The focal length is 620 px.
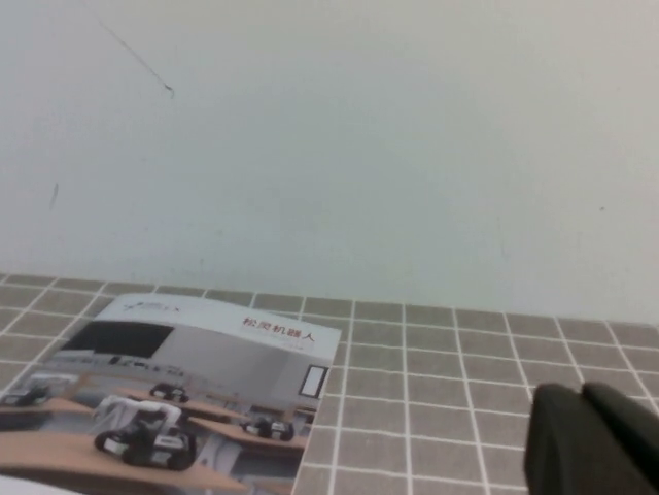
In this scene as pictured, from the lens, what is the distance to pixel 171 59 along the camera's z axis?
0.510 m

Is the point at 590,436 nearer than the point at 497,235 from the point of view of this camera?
Yes

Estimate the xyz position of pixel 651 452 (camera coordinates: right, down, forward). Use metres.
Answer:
(0.046, 0.027, 0.090)

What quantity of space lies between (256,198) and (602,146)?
29.5cm

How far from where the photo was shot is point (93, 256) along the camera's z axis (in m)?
0.601

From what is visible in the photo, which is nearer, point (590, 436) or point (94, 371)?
point (590, 436)

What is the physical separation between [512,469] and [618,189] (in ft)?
0.860

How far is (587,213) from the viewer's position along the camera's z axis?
0.542 m

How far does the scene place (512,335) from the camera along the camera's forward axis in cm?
55.2

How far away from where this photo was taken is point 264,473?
15.19 inches

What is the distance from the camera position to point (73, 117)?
54.2 centimetres

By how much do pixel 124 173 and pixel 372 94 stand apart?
0.761 ft

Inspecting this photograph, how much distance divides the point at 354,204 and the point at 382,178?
0.113ft

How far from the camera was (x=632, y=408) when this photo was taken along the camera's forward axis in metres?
0.103

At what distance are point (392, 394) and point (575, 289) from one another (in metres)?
0.219

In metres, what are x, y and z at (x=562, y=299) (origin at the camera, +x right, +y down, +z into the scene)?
(0.217, 0.036, 0.580)

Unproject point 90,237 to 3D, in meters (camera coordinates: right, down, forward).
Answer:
(-0.224, -0.022, 0.595)

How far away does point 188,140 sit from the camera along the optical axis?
1.779ft

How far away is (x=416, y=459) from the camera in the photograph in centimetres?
40.9

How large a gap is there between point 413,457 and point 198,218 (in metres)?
0.295

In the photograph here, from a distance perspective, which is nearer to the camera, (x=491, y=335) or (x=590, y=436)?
(x=590, y=436)
